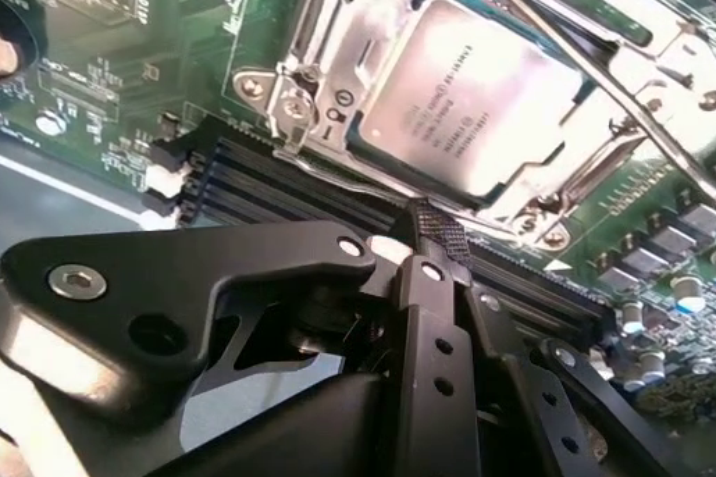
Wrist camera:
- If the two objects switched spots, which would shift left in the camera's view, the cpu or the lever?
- the lever
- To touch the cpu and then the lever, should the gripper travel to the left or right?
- right
